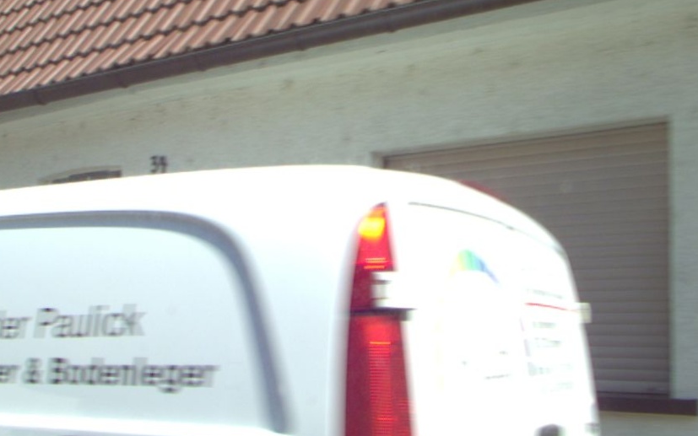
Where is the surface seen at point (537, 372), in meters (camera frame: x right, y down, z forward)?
(0.49, 0.39, 2.22)

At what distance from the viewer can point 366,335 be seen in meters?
1.59

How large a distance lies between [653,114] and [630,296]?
2.83 feet

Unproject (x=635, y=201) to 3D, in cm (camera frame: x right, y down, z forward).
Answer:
(142, -7, 438)

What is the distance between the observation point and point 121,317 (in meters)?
1.87

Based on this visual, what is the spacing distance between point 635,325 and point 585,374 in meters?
1.70

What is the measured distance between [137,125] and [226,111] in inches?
30.6

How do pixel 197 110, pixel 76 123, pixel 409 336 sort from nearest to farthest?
pixel 409 336 → pixel 197 110 → pixel 76 123

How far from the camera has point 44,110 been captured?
5952 mm

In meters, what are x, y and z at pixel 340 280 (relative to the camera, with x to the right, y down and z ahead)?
(-0.02, 0.12, 1.69)

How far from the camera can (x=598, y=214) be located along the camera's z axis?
4.45 m

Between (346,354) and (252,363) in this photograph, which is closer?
(252,363)

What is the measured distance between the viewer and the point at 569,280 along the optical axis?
289 centimetres

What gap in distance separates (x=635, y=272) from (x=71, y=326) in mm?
3183

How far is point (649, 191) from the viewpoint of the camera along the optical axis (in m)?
4.36

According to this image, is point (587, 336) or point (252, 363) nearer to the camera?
point (252, 363)

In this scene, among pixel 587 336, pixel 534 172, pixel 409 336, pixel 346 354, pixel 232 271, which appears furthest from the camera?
pixel 534 172

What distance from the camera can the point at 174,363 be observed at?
67.2 inches

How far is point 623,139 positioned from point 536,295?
2303mm

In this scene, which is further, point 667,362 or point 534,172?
point 534,172

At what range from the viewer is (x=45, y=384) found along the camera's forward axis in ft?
6.35

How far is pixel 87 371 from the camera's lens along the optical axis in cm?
189

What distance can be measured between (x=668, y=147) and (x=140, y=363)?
10.9ft
